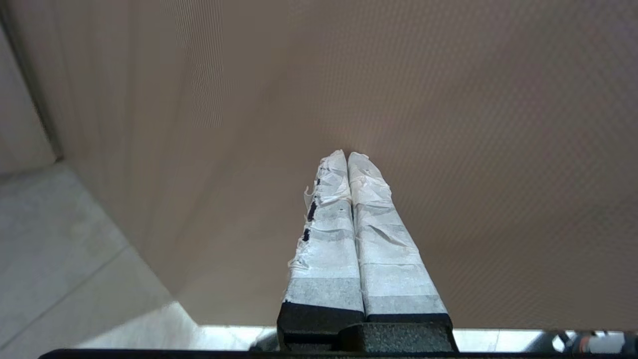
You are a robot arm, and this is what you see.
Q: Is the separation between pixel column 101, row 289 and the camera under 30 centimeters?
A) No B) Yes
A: A
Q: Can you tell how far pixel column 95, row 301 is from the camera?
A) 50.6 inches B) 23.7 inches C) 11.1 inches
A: B
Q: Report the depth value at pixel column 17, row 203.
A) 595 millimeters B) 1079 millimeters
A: A
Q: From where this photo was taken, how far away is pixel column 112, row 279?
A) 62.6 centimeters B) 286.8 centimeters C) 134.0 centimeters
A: A
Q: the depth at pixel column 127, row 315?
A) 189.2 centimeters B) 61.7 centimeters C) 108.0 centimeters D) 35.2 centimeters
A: B
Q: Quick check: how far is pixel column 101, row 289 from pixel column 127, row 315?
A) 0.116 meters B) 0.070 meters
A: B
